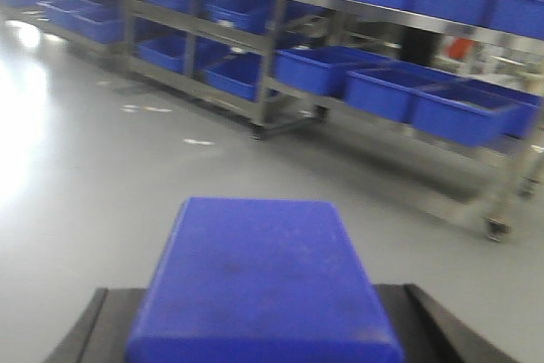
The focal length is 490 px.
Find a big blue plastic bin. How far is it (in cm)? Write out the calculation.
Pixel: (263, 339)
Endpoints: (135, 320), (387, 320)
Apparent size = 387 − 135 = 252 px
Real size ≈ 4.1 cm
Depth = focal length × real size / apparent size = 490 × 4.1 / 252 = 8.0 cm
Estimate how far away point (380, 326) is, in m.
0.079
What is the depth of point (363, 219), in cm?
216.3
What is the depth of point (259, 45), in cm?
258.3
